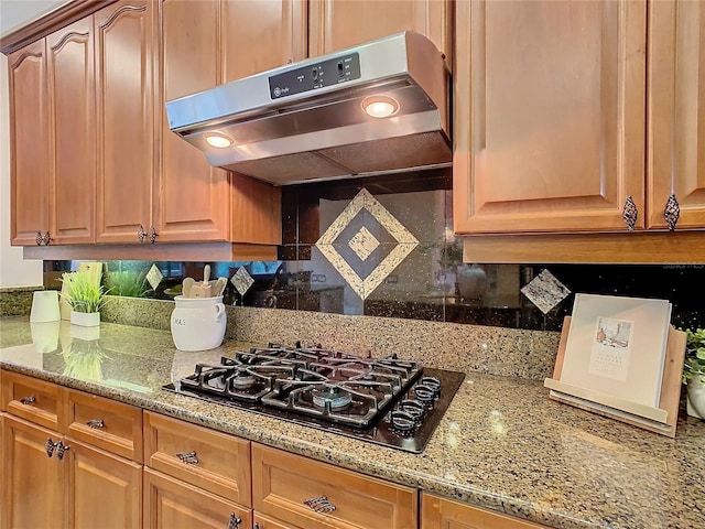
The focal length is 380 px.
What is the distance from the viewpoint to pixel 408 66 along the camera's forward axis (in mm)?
854

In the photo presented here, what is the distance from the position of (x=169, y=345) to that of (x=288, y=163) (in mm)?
989

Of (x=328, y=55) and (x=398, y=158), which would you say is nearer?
(x=328, y=55)

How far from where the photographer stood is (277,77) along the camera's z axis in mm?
1007

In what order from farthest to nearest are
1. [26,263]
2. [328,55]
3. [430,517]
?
1. [26,263]
2. [328,55]
3. [430,517]

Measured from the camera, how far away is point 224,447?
953 mm

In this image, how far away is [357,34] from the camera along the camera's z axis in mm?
1143

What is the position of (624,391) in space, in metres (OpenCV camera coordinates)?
(0.65, 0.31, 0.92)

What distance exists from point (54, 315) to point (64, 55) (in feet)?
4.68

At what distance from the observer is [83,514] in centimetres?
126

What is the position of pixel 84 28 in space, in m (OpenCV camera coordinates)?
(-1.25, -1.10, 1.78)

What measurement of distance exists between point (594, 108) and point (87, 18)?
2137 mm

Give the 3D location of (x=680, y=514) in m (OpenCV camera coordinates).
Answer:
(0.51, 0.39, 0.60)

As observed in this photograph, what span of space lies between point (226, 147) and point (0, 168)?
7.53 feet

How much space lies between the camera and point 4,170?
2.53 meters

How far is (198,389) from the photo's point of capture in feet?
3.65

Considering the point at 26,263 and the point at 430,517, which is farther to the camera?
the point at 26,263

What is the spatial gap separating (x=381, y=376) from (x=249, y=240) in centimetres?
73

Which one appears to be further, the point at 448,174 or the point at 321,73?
the point at 448,174

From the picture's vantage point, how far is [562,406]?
1.01 metres

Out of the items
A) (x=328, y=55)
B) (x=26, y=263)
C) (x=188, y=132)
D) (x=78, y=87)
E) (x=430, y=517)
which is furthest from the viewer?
(x=26, y=263)

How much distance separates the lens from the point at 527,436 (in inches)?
33.1

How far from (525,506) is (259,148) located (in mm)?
1164
